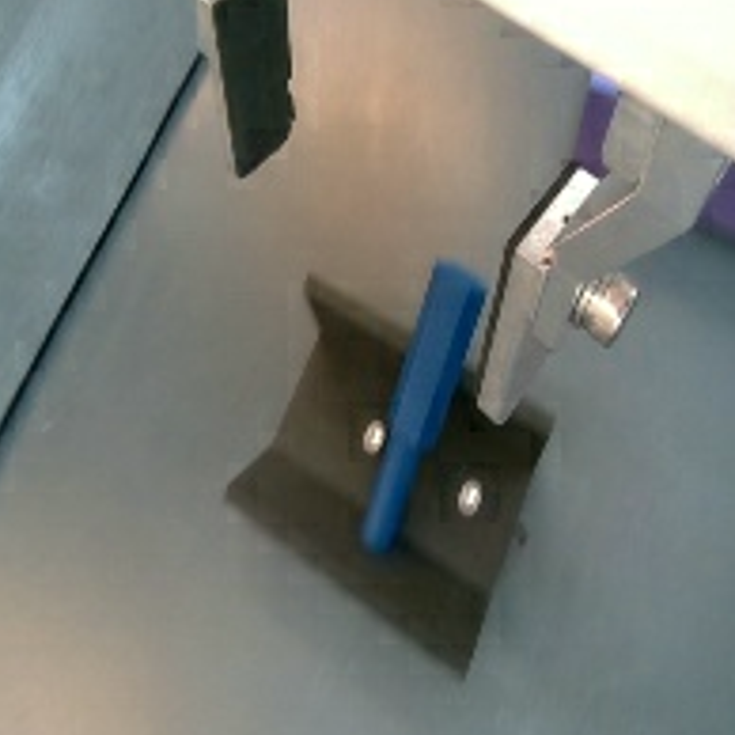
Looking through the camera, the fixture at 316,460 is about 295 millimeters away.
Looking at point 585,70 and point 479,520, what sits nearer the lens is point 479,520.
The distance between the lens and point 354,89 is 359 millimeters.
The z-distance from the camera to point 486,217 is 326 millimeters.
Checking point 145,85 against point 441,608, the one with less depth is point 441,608.
Measured point to point, point 441,608 and the fixture at 316,460 are 82 millimeters apart.
In this image, the depth of point 274,1 is roughly 144 millimeters.
